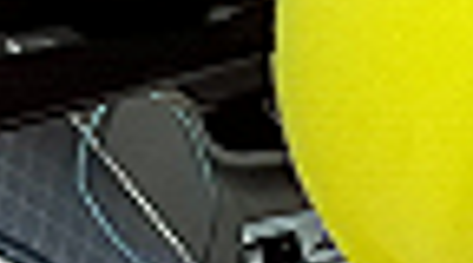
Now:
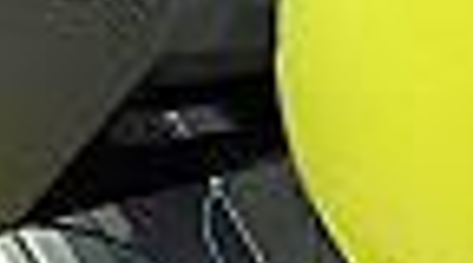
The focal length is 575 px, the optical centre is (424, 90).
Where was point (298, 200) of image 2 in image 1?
[187, 142]
